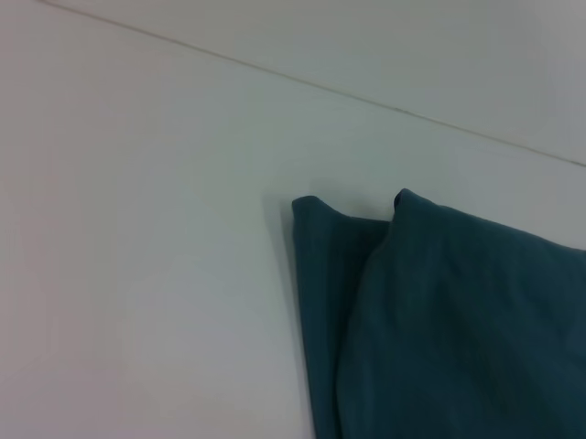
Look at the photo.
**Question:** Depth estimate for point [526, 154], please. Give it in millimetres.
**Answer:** ~374 millimeters

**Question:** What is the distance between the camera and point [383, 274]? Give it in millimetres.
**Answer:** ~248 millimeters

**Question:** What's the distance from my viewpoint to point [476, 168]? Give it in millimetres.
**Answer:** ~341 millimeters

